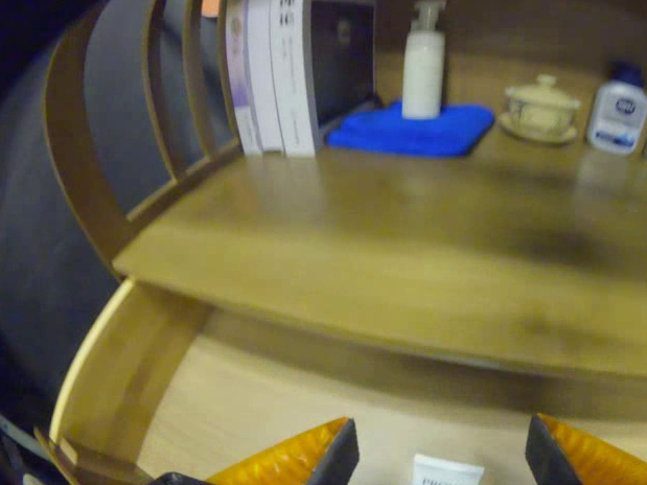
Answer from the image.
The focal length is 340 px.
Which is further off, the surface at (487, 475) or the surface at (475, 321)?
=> the surface at (487, 475)
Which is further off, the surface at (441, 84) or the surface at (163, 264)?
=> the surface at (441, 84)
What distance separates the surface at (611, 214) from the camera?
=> 17cm
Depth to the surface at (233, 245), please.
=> 22cm
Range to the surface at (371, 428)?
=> 21cm
